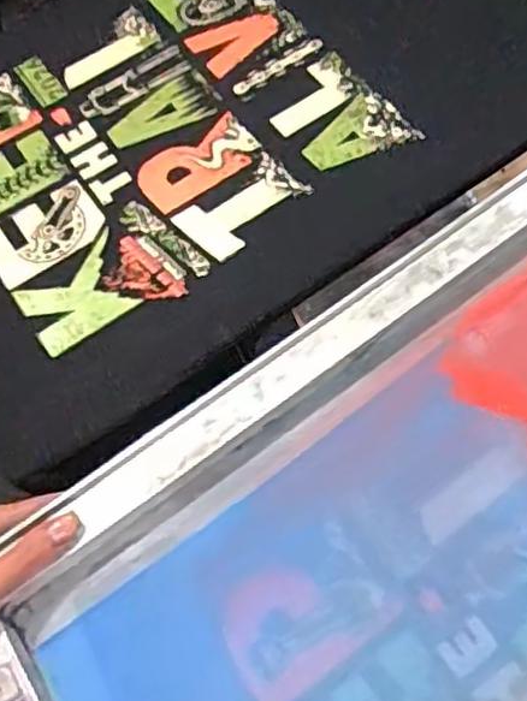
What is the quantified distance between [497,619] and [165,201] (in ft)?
1.250

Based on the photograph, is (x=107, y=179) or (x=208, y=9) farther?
(x=208, y=9)

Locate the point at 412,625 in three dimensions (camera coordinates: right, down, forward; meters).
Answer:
(0.089, 0.163, 0.473)

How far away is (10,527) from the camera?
484 mm

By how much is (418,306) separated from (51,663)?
13.08 inches

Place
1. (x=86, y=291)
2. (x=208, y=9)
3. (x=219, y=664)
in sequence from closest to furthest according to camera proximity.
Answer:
(x=219, y=664)
(x=86, y=291)
(x=208, y=9)

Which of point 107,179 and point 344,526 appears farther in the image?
point 107,179

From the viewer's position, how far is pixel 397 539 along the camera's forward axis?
0.491 metres

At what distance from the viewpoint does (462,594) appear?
18.79 inches

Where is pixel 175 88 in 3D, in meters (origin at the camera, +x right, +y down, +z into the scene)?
(-0.079, -0.235, 0.657)

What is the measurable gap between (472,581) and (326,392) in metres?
0.148

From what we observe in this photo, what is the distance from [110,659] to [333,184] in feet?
1.241

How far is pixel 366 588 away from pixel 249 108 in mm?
398

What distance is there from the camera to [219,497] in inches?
20.27

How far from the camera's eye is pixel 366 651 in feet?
1.534

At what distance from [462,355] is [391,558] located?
145 mm

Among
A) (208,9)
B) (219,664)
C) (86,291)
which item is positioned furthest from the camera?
(208,9)

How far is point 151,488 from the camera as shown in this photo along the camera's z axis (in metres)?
0.493

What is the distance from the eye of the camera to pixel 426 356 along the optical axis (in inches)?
21.11

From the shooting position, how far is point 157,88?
2.163 ft

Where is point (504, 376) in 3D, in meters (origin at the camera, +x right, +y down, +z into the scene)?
(0.165, 0.017, 0.525)

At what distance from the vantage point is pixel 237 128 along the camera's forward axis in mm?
631
